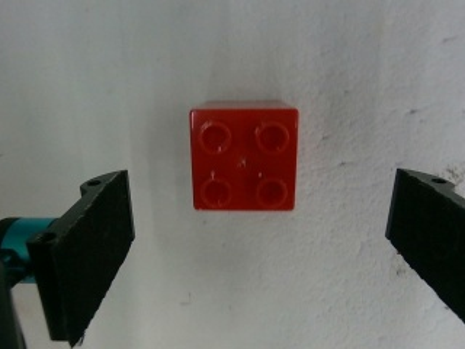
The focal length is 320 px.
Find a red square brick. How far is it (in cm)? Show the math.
Location: (244, 157)
Edge pixels: (192, 159), (297, 159)
Apparent span = 297 - 192 = 105 px
Actual span ~ 3.0 cm
Depth = focal length * actual span / apparent span = 320 * 3.0 / 105 = 9.1 cm
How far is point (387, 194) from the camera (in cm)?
14.0
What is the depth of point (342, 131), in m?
0.133
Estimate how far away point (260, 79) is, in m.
0.129
